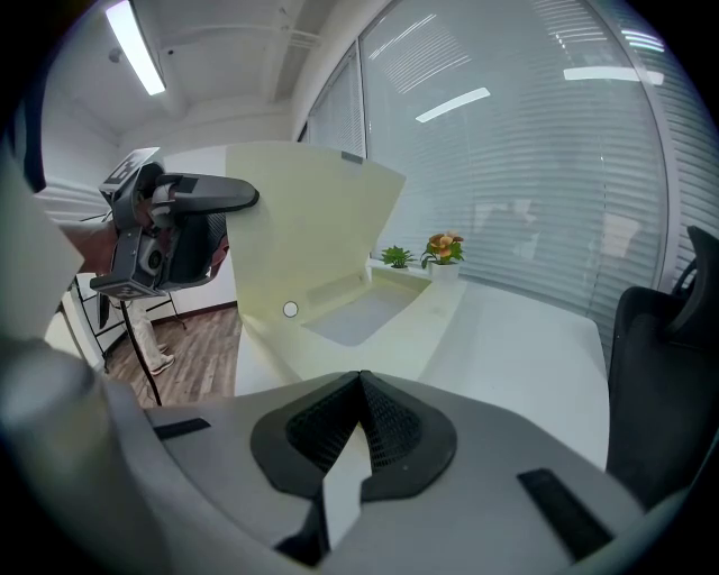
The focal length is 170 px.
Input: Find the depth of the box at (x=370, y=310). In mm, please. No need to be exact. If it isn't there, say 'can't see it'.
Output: 318 millimetres.
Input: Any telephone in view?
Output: Nope.
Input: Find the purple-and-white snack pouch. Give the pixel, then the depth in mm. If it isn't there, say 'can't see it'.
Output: can't see it
